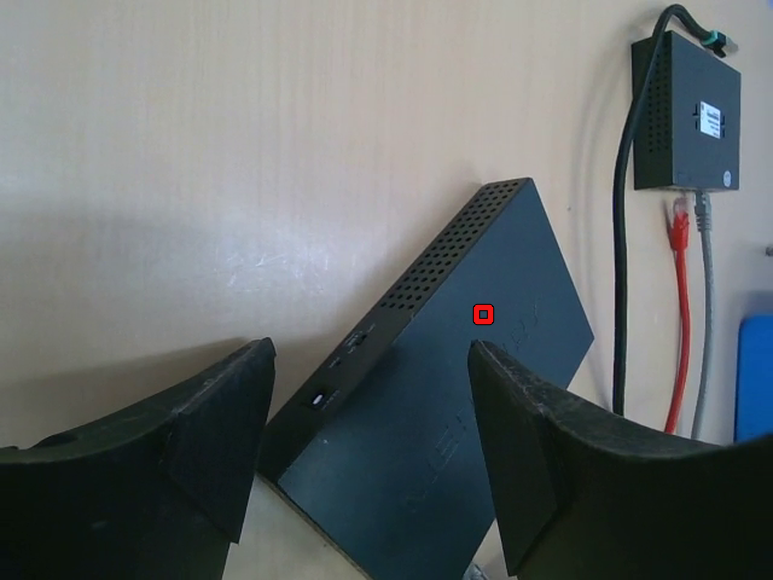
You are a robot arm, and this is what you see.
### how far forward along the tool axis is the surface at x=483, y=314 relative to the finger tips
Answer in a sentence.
Moving straight along its axis, the tool tip reaches the level of the surface at x=483, y=314 after 3 cm.

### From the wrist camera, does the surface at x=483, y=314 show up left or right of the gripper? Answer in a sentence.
To grasp the surface at x=483, y=314, the jaws have to slide right.

